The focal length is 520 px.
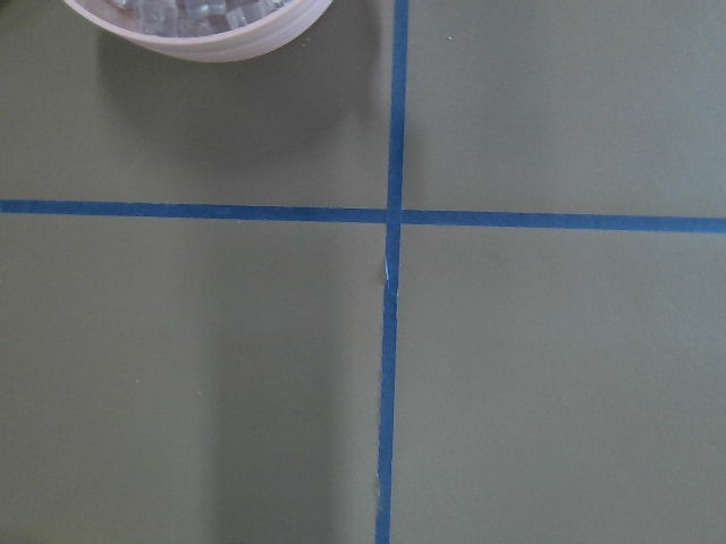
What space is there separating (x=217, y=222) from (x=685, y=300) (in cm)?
32.5

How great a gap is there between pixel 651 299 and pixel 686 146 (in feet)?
0.349

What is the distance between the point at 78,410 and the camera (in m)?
0.375

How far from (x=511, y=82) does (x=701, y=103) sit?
0.422 ft

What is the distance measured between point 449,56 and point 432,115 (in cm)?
4.3

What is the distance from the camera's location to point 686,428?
350mm

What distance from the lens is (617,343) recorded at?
35.4 cm

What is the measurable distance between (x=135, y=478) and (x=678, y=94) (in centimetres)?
46.1

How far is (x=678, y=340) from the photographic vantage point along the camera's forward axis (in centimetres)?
35.2

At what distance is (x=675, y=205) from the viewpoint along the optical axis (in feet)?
1.160

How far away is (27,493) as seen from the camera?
375 mm

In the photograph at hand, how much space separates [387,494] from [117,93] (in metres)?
0.343

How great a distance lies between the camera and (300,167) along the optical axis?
1.211 feet

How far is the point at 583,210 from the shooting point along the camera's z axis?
1.172ft

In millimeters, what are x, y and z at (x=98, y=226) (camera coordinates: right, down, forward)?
(-191, -32, 377)

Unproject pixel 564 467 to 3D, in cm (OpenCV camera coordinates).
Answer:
(13.5, 13.4, 35.4)

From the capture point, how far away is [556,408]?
1.166 feet

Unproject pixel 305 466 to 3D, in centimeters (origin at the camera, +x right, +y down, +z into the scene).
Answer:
(-4.1, 13.6, 36.4)
